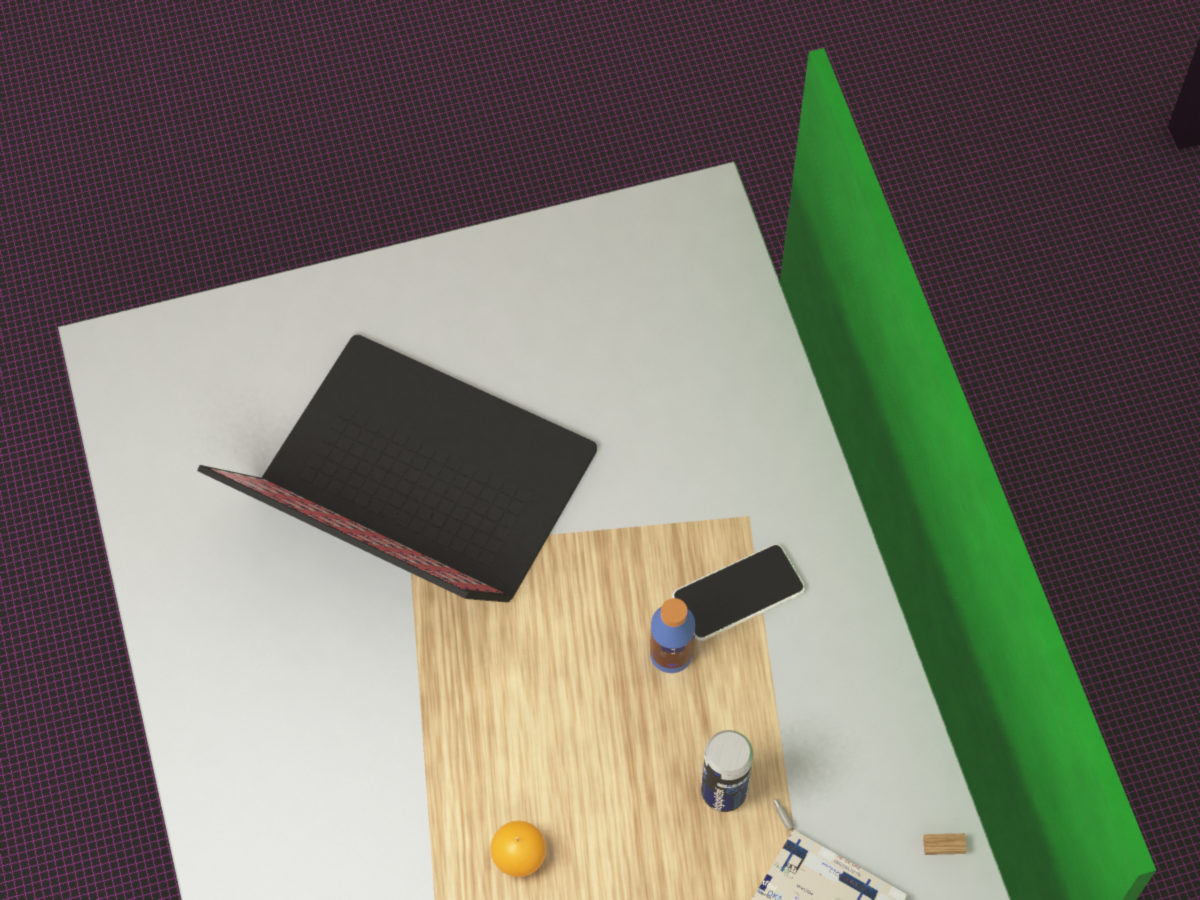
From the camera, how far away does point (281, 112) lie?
160.05 inches

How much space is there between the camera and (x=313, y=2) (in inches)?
164.09

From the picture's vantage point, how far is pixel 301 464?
2.971m

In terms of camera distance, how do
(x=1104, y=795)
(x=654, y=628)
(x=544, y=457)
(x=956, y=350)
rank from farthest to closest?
(x=956, y=350)
(x=544, y=457)
(x=654, y=628)
(x=1104, y=795)

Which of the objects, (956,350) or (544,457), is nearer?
(544,457)

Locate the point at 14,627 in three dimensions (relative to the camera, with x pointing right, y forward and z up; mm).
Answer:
(-878, 3645, -266)

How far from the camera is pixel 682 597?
2.895m

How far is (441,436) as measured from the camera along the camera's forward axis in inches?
117.66

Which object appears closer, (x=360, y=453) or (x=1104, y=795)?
(x=1104, y=795)

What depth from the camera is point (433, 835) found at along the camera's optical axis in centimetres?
277.1

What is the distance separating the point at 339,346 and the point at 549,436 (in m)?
0.298

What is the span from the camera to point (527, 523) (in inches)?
115.55

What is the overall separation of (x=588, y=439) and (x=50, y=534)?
1.109 metres

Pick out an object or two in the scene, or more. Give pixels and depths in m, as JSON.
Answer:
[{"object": "plug", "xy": [783, 815], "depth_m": 2.771}, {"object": "block", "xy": [944, 844], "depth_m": 2.754}]

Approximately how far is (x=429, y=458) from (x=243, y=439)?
0.768ft

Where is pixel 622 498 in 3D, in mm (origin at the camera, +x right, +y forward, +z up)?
(27, 2964, -59)

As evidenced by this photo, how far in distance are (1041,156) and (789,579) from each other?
4.540ft

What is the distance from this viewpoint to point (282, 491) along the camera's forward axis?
2897 millimetres
